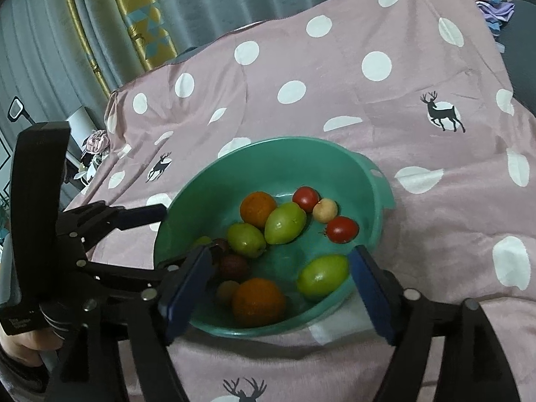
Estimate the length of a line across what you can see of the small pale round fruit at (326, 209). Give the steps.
True size ≈ 2.8 cm
Opposite edges: (316, 220), (335, 201)
Apparent size = √((335 − 316)² + (220 − 201)²) = 27 px
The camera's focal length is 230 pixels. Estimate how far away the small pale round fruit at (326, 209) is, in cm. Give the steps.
Depth = focal length × true size / apparent size = 230 × 2.8 / 27 = 23.9 cm
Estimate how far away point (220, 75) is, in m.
0.539
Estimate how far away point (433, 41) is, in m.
0.301
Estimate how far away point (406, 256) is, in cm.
19.0
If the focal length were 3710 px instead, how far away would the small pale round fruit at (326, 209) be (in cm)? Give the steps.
Depth = focal length × true size / apparent size = 3710 × 2.8 / 27 = 384.7 cm
